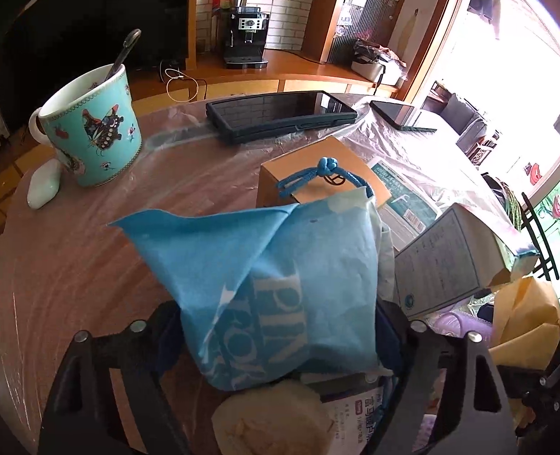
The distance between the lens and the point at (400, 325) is 7.2 cm.
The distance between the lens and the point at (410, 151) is 23.7 cm.
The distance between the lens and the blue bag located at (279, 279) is 7.3 cm.
